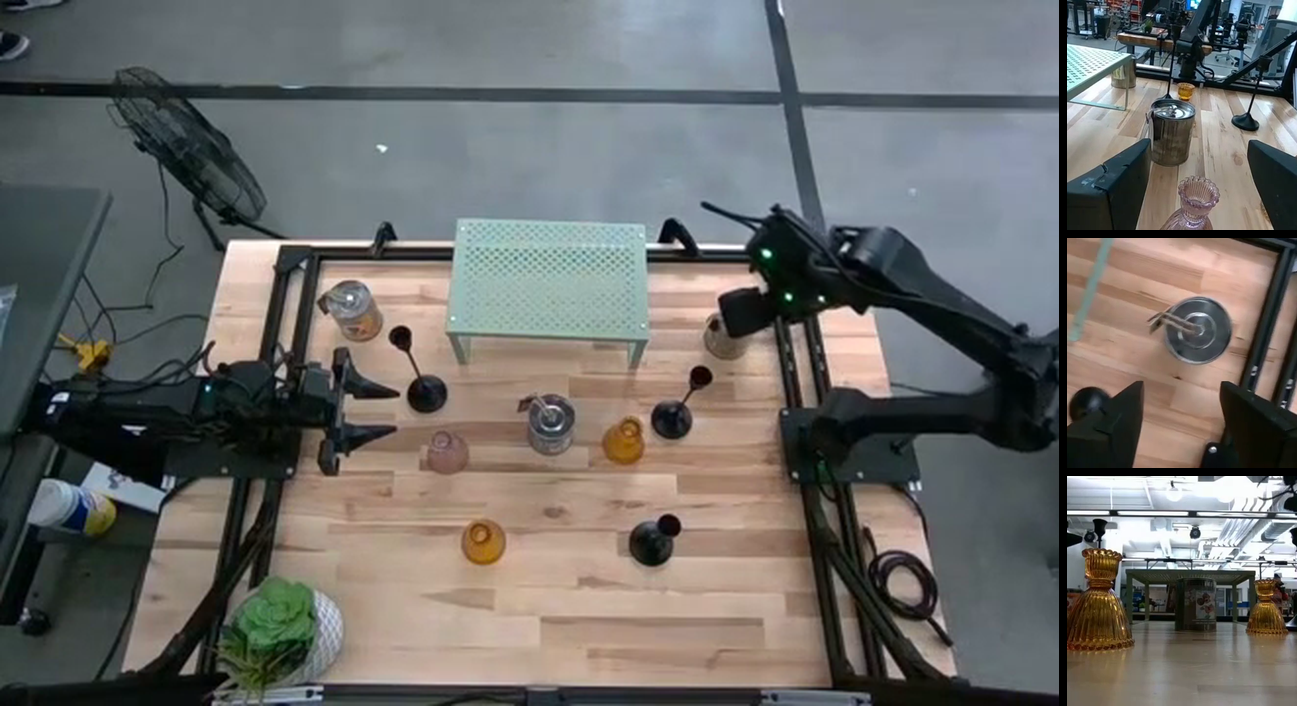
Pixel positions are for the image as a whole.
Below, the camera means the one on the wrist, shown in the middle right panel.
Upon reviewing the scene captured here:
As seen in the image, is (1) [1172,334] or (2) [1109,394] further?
(2) [1109,394]

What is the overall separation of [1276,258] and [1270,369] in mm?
177

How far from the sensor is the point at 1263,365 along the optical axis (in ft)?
1.050

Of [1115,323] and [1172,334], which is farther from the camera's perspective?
[1115,323]

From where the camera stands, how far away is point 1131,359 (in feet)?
1.057

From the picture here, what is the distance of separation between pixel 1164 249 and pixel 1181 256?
2.9cm

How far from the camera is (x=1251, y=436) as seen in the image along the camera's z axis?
0.077 m

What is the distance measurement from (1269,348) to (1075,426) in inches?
12.54

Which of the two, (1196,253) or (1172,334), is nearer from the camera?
(1172,334)

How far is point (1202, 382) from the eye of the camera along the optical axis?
13.31 inches

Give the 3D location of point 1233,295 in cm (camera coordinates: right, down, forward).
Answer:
(8.1, -9.1, 33.5)

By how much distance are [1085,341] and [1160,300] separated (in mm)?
133

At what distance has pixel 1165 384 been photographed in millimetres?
330

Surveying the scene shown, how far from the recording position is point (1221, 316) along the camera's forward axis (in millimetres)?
238

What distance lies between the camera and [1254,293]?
33.9 cm

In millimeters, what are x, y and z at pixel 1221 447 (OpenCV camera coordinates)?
(60, 144, 318)

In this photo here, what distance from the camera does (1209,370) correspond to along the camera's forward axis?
339 millimetres
